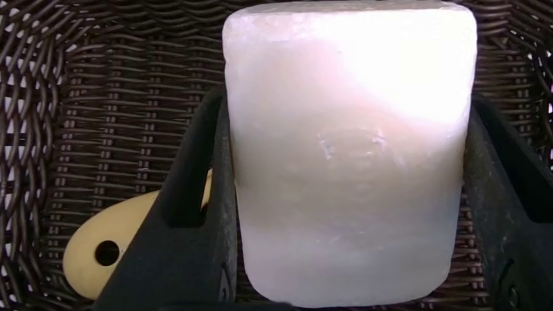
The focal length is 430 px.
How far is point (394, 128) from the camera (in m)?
0.141
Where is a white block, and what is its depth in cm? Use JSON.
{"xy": [350, 71], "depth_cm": 13.5}
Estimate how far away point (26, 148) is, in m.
0.198
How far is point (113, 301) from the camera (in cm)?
8.9
